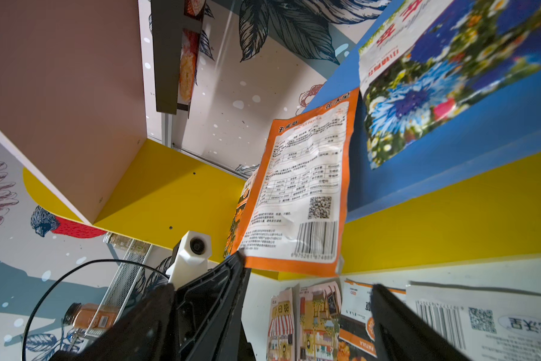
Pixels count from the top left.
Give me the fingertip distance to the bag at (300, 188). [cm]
8.5 centimetres

